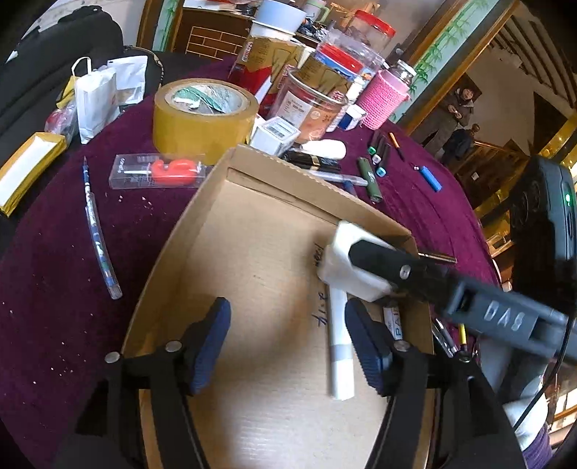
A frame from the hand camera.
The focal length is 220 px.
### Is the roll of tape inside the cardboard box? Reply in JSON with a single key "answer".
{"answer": "no"}

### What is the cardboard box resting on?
A dark purple cloth

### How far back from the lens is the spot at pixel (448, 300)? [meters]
about 0.065 m

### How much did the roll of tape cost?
The photo can't show what the tape cost, so I can't tell.

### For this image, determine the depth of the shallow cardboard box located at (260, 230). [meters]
about 0.180 m

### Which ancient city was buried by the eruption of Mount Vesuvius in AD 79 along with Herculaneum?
Pompeii was buried by that eruption along with Herculaneum.

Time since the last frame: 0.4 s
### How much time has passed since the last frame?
0.4 s

